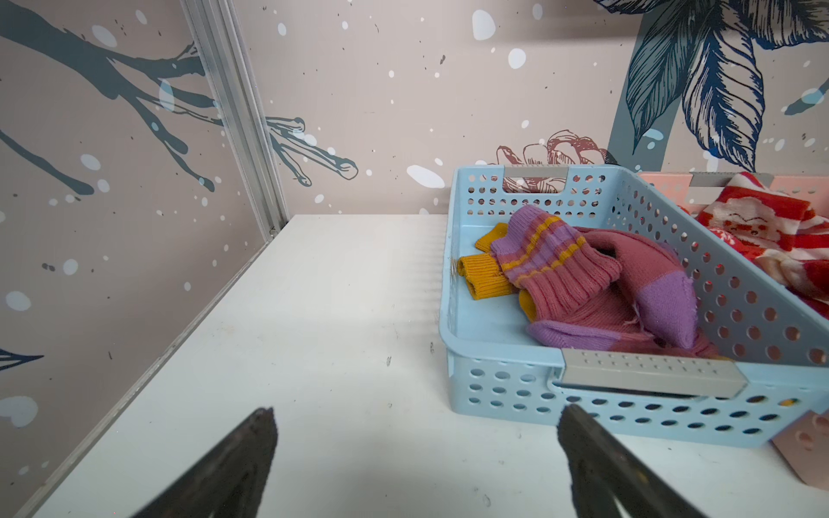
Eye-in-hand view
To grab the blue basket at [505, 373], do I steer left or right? Right
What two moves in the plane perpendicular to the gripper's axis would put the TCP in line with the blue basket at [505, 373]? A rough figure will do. 6 cm to the right, then 5 cm down
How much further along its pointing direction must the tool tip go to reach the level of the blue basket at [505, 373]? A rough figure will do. 6 cm
